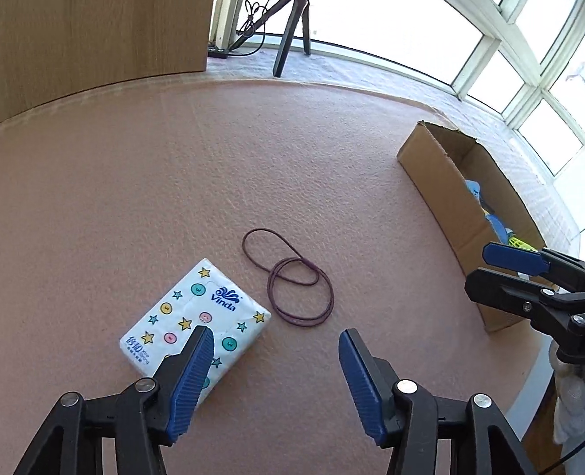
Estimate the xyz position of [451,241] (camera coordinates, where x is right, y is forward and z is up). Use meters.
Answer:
(0.178, 0.270, -0.001)

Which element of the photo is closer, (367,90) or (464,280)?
(464,280)

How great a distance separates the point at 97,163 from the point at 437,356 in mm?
351

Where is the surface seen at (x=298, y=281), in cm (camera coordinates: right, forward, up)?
(0.5, 19.5, -3.1)

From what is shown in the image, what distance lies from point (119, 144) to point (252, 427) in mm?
270

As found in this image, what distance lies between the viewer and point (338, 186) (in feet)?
0.872

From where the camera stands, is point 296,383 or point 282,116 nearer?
point 296,383

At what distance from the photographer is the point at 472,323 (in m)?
0.225

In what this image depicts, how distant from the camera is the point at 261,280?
0.616 ft

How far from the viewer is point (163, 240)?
18.2cm

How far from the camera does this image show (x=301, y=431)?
5.40 inches

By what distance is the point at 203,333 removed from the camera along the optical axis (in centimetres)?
10.1

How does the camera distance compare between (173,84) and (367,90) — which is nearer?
(173,84)

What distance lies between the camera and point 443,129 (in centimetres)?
31.5

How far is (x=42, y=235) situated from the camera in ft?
0.493

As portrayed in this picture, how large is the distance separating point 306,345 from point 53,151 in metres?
0.309

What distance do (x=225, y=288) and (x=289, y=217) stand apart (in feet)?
0.319

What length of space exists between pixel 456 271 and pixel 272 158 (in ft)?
0.741

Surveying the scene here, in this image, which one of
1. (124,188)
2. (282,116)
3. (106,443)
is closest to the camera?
(106,443)

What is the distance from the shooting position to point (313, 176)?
0.263m

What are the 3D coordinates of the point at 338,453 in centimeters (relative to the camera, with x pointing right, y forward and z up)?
(3.2, 13.3, -13.7)

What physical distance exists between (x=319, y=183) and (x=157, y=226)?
6.02 inches

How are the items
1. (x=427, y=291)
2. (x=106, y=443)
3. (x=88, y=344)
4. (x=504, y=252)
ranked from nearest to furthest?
(x=106, y=443) < (x=88, y=344) < (x=504, y=252) < (x=427, y=291)
